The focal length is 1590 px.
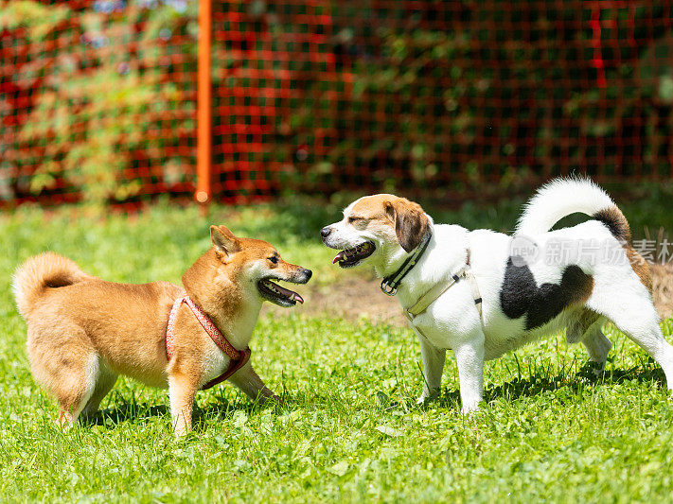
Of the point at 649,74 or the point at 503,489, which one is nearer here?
the point at 503,489

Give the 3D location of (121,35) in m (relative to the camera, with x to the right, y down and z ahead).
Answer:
(-2.80, -2.82, 20.70)

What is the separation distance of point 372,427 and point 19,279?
2.51 m

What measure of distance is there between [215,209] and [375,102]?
2707 mm

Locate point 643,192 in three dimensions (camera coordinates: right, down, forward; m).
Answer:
(3.36, -0.65, 17.38)

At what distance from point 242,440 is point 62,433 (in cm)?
104

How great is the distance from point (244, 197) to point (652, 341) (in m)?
13.4

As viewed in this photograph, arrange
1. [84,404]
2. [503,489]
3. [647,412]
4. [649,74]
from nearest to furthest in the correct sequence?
[503,489], [647,412], [84,404], [649,74]

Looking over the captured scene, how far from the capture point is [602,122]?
19.1m

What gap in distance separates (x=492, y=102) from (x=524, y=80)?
23.4 inches

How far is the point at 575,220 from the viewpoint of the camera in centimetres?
1509

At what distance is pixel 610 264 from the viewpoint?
774 centimetres

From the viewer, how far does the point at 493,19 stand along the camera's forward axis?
1976cm

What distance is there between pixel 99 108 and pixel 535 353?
41.2ft

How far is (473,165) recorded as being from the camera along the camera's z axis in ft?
68.8

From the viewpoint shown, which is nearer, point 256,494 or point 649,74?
point 256,494

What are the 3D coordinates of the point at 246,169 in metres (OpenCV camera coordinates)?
(-1.18, -1.08, 20.82)

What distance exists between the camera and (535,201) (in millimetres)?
8169

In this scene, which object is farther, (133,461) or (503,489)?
(133,461)

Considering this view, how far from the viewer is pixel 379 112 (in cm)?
2081

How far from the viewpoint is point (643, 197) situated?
17145 mm

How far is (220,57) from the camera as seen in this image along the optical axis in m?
19.9

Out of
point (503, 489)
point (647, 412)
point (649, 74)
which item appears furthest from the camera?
point (649, 74)
